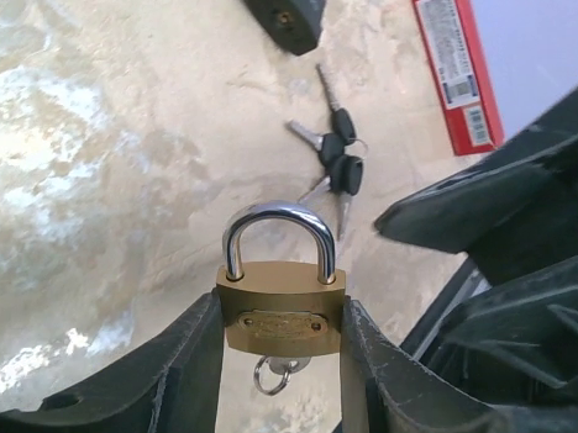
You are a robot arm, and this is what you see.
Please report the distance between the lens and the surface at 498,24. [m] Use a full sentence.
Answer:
Along the camera's viewing axis, the surface at 498,24 is 0.626 m out.
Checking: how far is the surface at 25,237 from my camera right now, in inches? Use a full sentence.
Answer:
The depth of the surface at 25,237 is 7.4 in.
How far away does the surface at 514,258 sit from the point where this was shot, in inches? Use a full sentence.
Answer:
The z-distance from the camera to the surface at 514,258 is 7.9 in.
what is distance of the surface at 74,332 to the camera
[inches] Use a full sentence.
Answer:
The range from the camera to the surface at 74,332 is 7.8 in.
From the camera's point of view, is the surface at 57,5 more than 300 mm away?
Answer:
no
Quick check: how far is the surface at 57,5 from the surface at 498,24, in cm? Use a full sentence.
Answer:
The real-world distance between the surface at 57,5 and the surface at 498,24 is approximately 58.4 cm.
